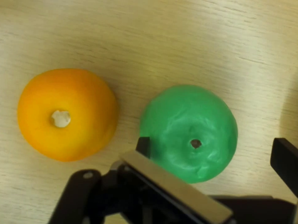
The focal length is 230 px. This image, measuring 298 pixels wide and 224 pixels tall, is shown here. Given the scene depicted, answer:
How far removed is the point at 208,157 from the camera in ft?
0.515

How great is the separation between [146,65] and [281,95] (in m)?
0.137

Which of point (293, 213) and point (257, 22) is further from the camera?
point (257, 22)

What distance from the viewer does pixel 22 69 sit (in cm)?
22.9

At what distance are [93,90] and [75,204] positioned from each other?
0.107 metres

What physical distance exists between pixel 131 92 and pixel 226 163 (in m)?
0.112

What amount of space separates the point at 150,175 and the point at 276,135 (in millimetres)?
179

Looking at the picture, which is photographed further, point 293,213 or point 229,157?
point 229,157

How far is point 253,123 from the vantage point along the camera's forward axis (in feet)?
0.731

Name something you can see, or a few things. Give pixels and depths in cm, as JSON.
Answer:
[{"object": "orange", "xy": [66, 115], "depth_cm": 17.6}, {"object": "apple", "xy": [189, 124], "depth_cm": 15.4}]

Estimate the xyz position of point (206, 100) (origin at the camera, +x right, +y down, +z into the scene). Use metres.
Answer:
(0.042, -0.008, 0.164)

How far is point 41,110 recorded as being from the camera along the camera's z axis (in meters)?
0.173

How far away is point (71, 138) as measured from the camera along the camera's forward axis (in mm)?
176

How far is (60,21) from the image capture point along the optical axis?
220 mm

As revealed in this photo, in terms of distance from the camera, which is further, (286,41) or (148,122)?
(286,41)

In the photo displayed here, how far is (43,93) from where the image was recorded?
0.173 metres

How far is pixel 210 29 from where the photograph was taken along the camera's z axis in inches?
8.38

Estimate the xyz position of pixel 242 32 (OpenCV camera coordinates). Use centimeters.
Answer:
(8.9, -7.6, 21.1)
